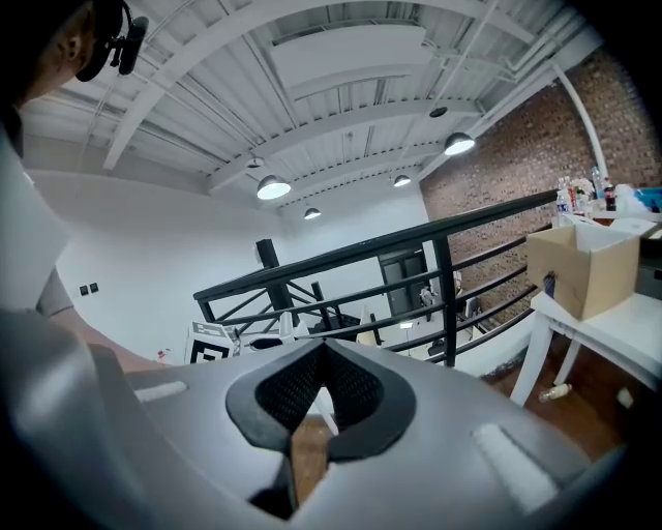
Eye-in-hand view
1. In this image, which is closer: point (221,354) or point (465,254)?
point (221,354)
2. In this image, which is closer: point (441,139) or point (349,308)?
point (441,139)
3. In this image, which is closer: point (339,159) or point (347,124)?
point (347,124)
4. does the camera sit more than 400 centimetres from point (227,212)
nope
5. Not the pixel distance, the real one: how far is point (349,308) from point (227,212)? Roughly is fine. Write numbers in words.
five hundred thirty-six centimetres
